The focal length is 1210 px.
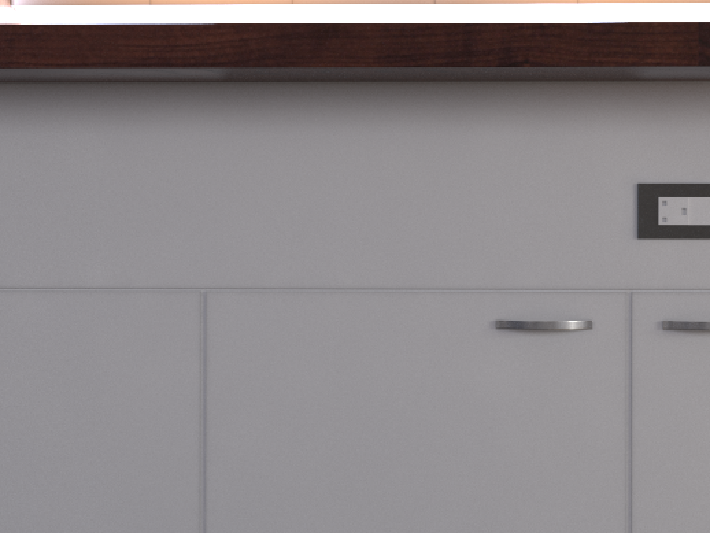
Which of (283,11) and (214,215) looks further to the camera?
(283,11)

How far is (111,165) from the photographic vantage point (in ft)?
4.87

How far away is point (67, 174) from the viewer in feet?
4.88

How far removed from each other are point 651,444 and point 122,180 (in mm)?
718

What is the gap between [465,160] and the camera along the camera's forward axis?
1468mm

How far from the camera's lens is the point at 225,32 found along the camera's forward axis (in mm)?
1359

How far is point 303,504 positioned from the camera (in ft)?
4.87

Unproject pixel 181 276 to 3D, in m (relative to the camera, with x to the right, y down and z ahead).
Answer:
(-0.21, 0.01, 1.48)

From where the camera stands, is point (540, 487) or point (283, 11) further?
point (283, 11)

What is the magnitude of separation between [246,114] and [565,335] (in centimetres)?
47

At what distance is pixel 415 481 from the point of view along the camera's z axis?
58.2 inches

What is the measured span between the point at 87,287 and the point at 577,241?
0.60 metres

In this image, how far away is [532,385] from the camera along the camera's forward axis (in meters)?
1.47

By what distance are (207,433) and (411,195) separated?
1.25 feet

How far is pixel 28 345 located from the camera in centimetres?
149

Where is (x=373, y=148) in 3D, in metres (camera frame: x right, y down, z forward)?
(0.02, -0.14, 1.47)

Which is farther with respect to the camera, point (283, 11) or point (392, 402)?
point (283, 11)

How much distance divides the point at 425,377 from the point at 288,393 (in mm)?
168

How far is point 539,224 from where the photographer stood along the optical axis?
147 cm

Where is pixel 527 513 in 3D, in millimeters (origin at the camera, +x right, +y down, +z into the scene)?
(209, 299, 1474)

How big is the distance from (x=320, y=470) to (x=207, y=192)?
37cm
